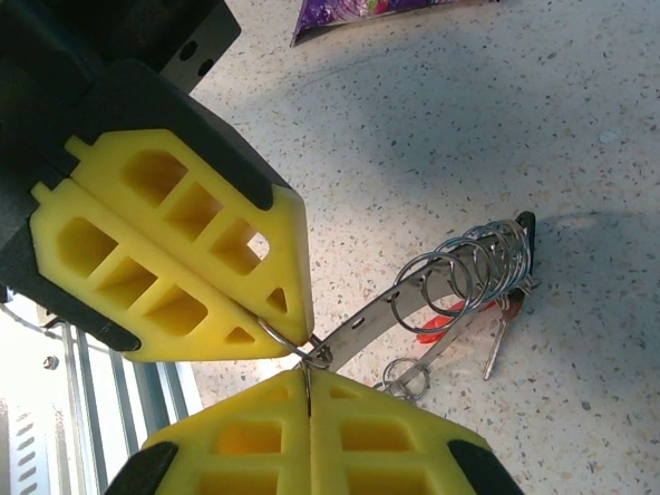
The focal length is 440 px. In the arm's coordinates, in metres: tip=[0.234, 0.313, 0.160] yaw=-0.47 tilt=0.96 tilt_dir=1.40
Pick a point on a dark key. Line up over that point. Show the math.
Dark key: pixel (495, 350)
Where the gripper would land: (430, 418)
Error right in the picture ≈ 0.035 m
Error up in the picture ≈ 0.030 m
Picture right, in the arm's axes = (cos(yaw), sin(yaw)) = (cos(-0.47), sin(-0.47)) = (0.892, -0.453)
Picture up, in the arm's axes = (-sin(yaw), cos(yaw)) = (0.453, 0.892)
Move = error right × picture right + error up × picture up = 0.035 × (0.892, -0.453) + 0.030 × (0.453, 0.892) = (0.045, 0.011) m
Goal = tip + move = (0.234, 0.313) + (0.045, 0.011) = (0.279, 0.324) m
Distance to move = √(0.045² + 0.011²) = 0.046 m
Lined up before moving (within 0.02 m)? 0.046 ≥ 0.02, so no
